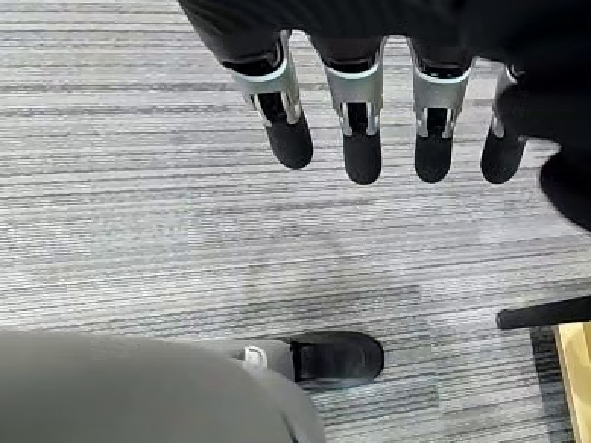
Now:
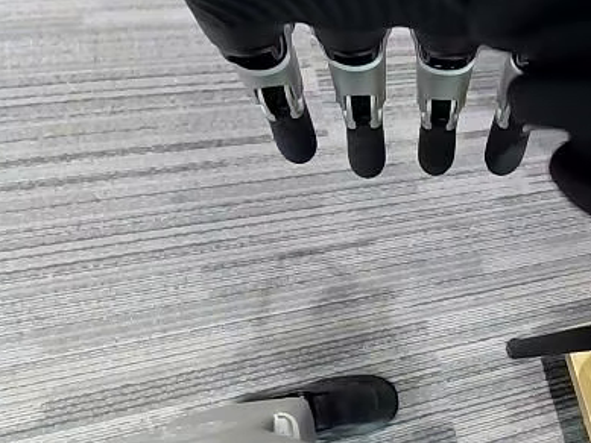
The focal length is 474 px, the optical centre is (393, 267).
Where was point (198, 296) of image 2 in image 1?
[192, 239]
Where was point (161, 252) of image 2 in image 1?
[158, 192]
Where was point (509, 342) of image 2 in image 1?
[500, 312]
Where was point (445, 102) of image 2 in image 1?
on the gripper
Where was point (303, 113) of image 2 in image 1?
on the gripper
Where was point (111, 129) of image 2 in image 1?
[115, 63]
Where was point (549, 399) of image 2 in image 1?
[533, 372]
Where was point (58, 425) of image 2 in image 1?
hidden
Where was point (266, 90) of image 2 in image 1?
on the gripper
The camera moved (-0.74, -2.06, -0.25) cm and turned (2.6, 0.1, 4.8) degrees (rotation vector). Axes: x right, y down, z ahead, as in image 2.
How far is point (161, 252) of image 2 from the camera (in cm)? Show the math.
Match in image 1: (158, 192)
Lens distortion: small
Corrected for the turn = (158, 192) rotated by (-2.6, -0.1, -4.8) degrees = (154, 234)
Parallax in y = 234 - 252 = -18 px
Pixels from centre = 234 - 267 = -33 px
Depth = (focal length * move down - pixels from centre * move ahead) / parallax = (474 * (-2.06) - (-33) * (-0.25)) / (-18) = (-976.44 - 8.25) / (-18) = -984.69 / (-18) = 54.7 cm
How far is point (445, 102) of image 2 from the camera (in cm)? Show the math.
Match in image 1: it moves with the camera, so can't triangulate
Depth by eye ~ 16.7 cm
